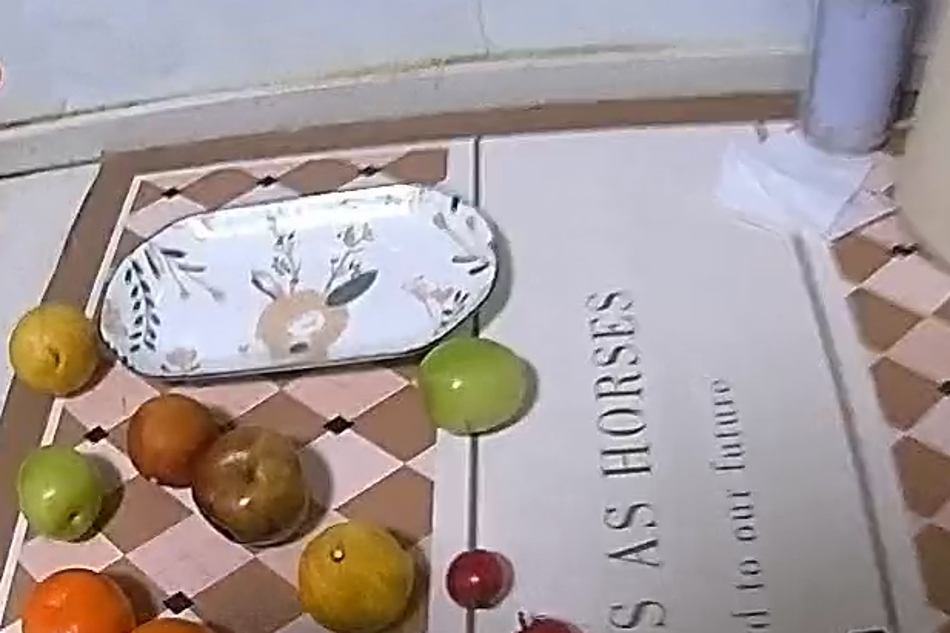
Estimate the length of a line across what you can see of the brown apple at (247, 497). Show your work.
Actual span ≈ 6.4 cm
Edge pixels: (216, 529), (299, 446)
Apparent span = √((299 − 216)² + (529 − 446)²) = 117 px
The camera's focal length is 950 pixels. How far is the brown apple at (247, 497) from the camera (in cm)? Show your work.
Distance = focal length × actual span / apparent span = 950 × 6.4 / 117 = 52.0 cm
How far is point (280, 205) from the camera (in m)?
0.684
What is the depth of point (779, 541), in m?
0.488
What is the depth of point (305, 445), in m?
0.576
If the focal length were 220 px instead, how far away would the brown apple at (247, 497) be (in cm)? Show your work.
Distance = focal length × actual span / apparent span = 220 × 6.4 / 117 = 12.0 cm
